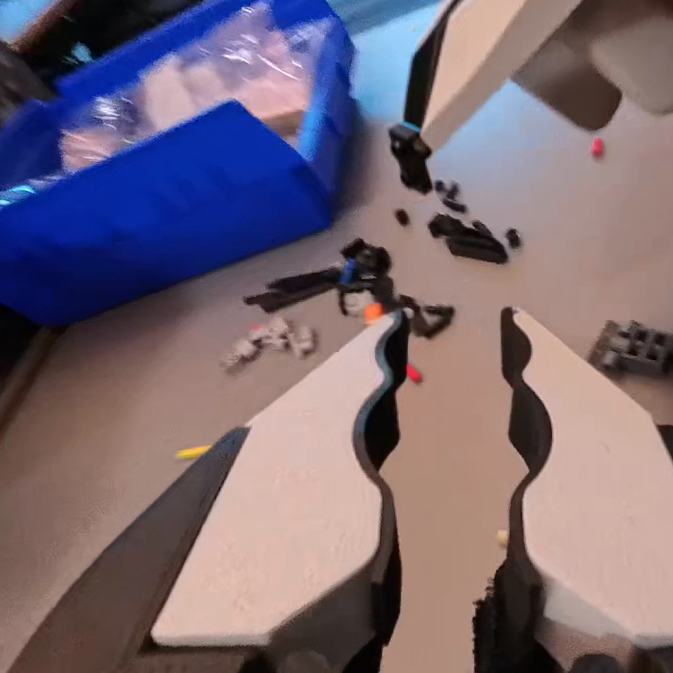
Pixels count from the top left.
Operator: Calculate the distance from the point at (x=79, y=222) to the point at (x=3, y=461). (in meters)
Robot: ~0.170 meters
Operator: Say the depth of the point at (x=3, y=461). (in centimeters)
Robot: ~42.5 centimeters
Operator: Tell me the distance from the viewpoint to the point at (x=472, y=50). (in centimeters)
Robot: ~12.1 centimeters
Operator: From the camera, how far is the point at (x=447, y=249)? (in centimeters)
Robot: ~31.6 centimeters
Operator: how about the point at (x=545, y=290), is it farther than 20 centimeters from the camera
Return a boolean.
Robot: true
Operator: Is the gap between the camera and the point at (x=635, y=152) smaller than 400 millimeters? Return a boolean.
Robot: true
